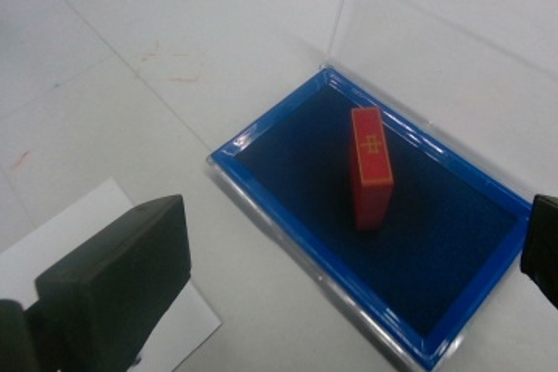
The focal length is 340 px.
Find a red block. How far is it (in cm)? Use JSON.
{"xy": [371, 166], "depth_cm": 11.0}
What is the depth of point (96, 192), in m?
0.178
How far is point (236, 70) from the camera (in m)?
0.214
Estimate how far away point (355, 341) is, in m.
0.138
